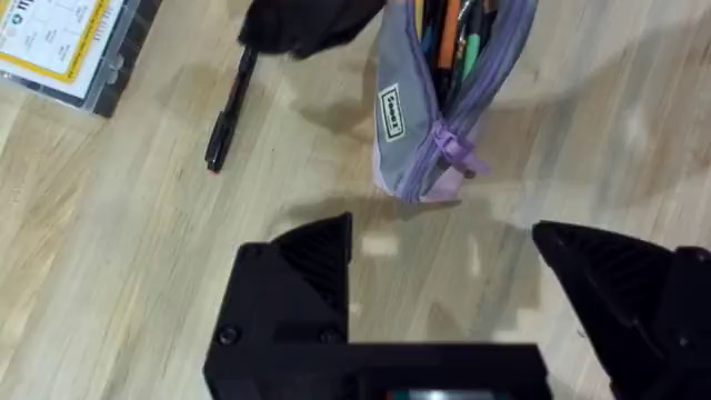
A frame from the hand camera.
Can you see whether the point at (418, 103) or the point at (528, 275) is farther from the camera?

I'd go with the point at (528, 275).

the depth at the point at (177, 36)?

Depth: 379 millimetres.

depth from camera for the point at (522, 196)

It's 342 millimetres away.

